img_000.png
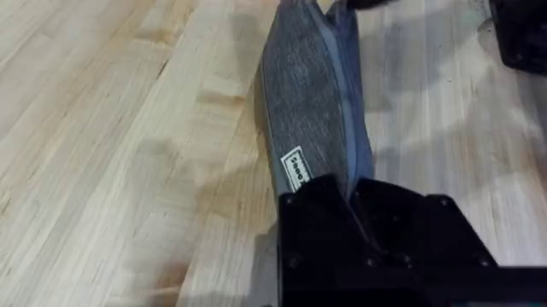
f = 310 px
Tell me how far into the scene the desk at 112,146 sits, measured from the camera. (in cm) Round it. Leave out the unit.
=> 27
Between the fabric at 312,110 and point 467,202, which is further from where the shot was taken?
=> point 467,202
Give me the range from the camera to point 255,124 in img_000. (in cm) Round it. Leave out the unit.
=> 30
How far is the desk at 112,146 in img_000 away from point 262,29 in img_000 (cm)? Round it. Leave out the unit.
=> 21
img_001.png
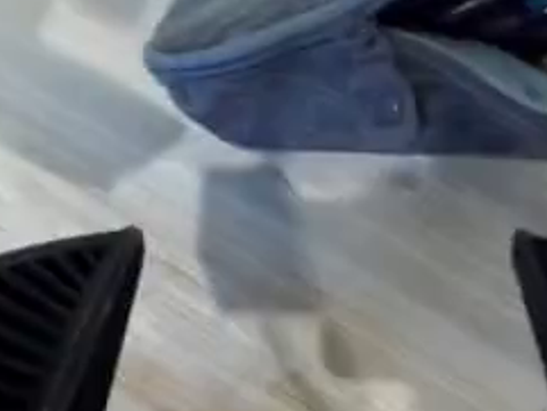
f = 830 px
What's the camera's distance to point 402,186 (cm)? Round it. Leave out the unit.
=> 32
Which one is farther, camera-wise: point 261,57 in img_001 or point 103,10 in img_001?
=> point 103,10 in img_001
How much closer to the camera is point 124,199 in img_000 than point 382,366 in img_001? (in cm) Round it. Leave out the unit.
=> 9
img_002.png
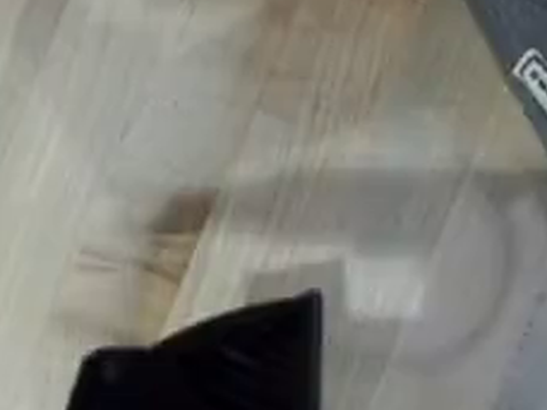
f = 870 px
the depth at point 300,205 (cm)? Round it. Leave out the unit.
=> 36
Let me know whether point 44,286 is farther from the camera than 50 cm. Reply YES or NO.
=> NO.
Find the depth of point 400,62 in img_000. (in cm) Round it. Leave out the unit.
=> 37
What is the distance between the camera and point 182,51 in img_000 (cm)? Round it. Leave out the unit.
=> 33
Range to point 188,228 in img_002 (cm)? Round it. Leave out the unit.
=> 37
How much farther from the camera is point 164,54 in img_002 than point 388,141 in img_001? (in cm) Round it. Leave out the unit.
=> 8
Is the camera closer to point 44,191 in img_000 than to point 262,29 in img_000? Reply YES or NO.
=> YES.
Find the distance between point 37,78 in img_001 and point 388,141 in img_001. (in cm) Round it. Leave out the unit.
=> 15
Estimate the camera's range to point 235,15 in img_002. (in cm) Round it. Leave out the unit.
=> 37
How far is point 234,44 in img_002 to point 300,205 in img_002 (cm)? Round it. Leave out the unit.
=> 7
